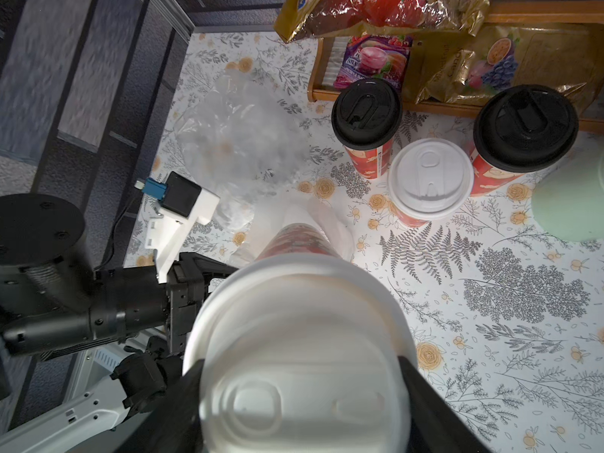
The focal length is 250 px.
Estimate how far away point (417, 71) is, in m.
0.440
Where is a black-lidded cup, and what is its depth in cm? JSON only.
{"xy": [366, 110], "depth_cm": 31.5}
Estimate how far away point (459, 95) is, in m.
0.419
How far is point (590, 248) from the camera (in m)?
0.370
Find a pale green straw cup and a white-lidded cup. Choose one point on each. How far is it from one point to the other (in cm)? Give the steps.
Pale green straw cup: at (584, 203), depth: about 30.6 cm
White-lidded cup: at (429, 177), depth: about 28.4 cm
Gap in the image plane: about 20.0 cm
Depth gap = 30.6 - 28.4 = 2.2 cm
Straight-line distance = sqrt(gap in the image plane^2 + depth gap^2) = sqrt(20.0^2 + 2.2^2) = 20.1 cm
